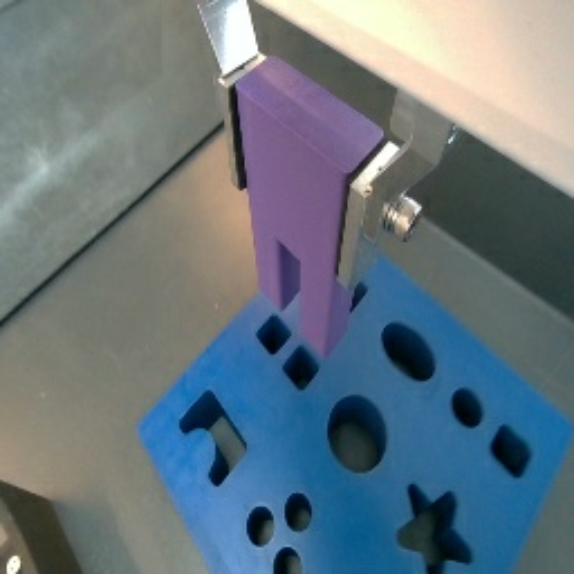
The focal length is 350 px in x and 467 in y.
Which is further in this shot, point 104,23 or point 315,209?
point 104,23

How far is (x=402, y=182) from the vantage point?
0.343 feet

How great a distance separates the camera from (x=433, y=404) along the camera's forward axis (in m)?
0.256

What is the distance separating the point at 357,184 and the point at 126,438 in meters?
0.295

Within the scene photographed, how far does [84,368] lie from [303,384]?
0.221m

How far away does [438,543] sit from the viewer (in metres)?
0.251

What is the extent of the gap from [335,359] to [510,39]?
231 millimetres

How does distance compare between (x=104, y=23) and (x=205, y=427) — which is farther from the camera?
(x=104, y=23)

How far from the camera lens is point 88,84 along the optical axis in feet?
1.397

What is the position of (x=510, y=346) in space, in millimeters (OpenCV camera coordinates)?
(213, 42, 322)

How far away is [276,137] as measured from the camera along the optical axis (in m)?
0.117

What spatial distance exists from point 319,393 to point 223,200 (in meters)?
0.242

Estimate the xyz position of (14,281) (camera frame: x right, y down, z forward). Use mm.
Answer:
(-294, -5, 383)

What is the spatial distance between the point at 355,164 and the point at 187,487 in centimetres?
21.4

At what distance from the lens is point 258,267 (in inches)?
7.31

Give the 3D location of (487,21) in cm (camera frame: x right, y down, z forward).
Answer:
(3.6, -3.5, 6.0)

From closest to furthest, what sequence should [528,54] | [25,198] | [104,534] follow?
[528,54] < [104,534] < [25,198]

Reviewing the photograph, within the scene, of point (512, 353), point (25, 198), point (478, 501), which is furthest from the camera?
point (25, 198)

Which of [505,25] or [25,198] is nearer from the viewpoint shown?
[505,25]

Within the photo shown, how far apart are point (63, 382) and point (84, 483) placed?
0.278ft

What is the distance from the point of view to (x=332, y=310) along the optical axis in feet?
0.500

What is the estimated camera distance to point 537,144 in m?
0.061

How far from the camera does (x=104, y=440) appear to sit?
0.315 m
